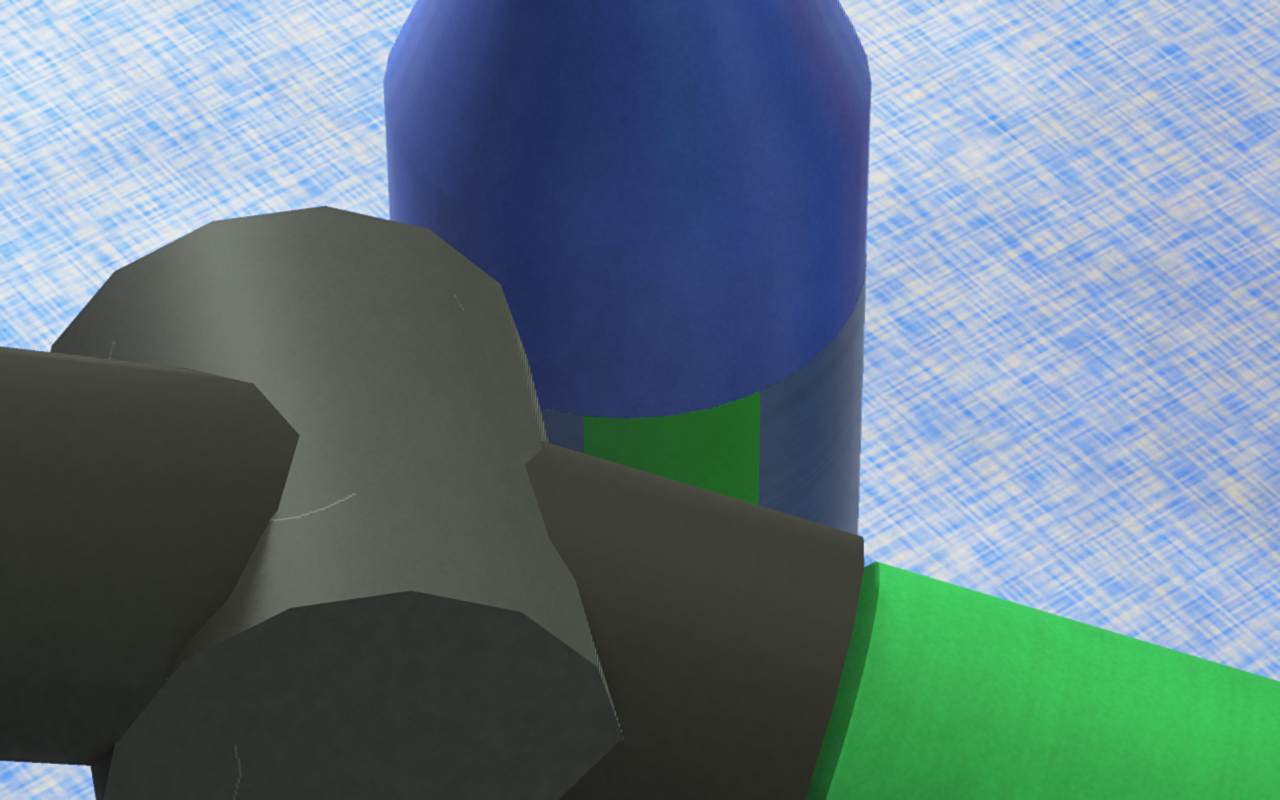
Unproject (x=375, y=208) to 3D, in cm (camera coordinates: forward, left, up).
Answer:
(115.1, 5.3, 3.8)

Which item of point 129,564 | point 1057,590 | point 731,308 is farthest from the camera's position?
point 1057,590

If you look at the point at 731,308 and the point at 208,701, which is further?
the point at 731,308

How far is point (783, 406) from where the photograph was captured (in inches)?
35.41

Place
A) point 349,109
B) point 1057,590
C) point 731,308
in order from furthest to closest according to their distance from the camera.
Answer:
point 349,109 > point 1057,590 > point 731,308

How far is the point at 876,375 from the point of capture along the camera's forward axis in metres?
1.11

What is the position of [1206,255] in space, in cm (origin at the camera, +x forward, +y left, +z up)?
(114.0, -11.3, 2.9)

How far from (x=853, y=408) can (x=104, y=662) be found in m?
0.22

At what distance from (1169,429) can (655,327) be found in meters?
0.25

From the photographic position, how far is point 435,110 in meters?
0.87

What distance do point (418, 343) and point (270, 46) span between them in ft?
1.36

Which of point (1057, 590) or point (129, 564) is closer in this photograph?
point (129, 564)

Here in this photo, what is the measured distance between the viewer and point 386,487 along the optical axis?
2.477ft

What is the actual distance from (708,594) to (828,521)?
6.29 inches

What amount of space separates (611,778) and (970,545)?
318mm

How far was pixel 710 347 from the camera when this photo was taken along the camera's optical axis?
0.88 metres

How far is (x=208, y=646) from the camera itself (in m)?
0.74

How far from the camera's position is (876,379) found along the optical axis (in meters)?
1.11

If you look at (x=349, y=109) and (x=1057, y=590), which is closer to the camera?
(x=1057, y=590)

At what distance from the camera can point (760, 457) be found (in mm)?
904

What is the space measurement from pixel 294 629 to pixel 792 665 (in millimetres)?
71

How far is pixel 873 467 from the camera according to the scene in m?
1.10

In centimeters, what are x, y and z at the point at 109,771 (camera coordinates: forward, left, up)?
(75.4, 7.0, -4.9)
